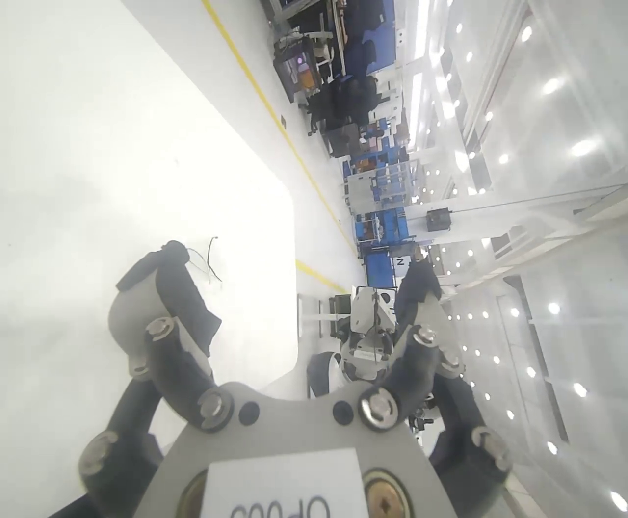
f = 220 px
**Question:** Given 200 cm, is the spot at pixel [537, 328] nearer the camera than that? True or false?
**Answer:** false

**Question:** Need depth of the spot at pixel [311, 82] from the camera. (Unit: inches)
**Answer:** 104.3 in.

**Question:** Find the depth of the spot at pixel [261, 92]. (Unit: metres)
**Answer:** Estimated at 2.067 m.

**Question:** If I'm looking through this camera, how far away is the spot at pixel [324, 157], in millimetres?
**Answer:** It's roughly 3902 mm from the lens.

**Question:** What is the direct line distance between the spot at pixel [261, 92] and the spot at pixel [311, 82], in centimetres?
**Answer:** I get 95.1 cm.

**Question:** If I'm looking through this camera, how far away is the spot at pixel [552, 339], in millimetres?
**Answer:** The camera is 4169 mm from the spot at pixel [552, 339].

